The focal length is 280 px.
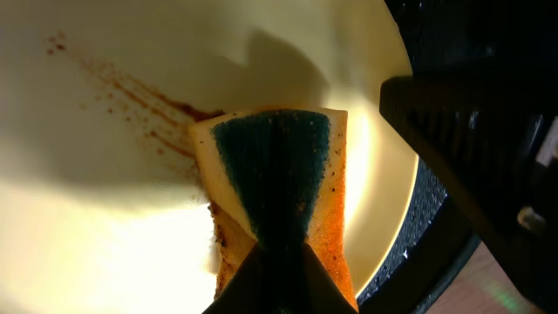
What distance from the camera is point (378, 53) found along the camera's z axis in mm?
111

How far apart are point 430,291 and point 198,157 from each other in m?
0.138

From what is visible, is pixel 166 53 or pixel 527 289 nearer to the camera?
pixel 527 289

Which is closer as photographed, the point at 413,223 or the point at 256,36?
the point at 256,36

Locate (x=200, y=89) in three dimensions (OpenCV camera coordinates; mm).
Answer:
(-30, -25, 103)

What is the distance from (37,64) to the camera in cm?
8.8

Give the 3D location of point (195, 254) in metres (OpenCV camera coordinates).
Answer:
(-0.037, 0.042, 0.124)

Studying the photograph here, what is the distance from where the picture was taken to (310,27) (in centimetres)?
10.8

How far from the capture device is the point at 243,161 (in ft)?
0.264

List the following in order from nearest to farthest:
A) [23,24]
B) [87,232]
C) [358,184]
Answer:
[23,24] < [87,232] < [358,184]

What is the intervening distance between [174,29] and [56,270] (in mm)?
104

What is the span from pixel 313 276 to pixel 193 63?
0.262 ft

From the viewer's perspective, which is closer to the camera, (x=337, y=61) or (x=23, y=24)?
(x=23, y=24)

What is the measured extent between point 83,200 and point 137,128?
35mm

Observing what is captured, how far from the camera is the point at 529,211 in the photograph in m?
0.074

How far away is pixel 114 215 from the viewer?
0.110 meters

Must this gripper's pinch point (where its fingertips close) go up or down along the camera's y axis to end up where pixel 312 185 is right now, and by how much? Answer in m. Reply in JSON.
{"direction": "up", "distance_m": 0.026}

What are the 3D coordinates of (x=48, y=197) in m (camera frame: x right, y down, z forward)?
(-0.085, 0.014, 0.102)

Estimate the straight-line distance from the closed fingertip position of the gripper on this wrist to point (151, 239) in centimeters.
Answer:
5.7

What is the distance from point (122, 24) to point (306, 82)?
0.219ft

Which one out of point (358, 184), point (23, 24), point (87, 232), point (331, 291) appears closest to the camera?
point (331, 291)

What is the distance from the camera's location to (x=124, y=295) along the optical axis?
0.396 ft

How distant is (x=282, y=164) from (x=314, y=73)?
0.163 ft

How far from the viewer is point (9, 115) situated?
0.091 m

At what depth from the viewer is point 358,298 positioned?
0.522 feet

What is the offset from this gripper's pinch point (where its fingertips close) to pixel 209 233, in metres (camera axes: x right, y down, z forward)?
(-0.030, -0.001, 0.027)

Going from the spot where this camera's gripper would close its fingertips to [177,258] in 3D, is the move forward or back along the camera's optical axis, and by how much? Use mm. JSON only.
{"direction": "forward", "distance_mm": 27}
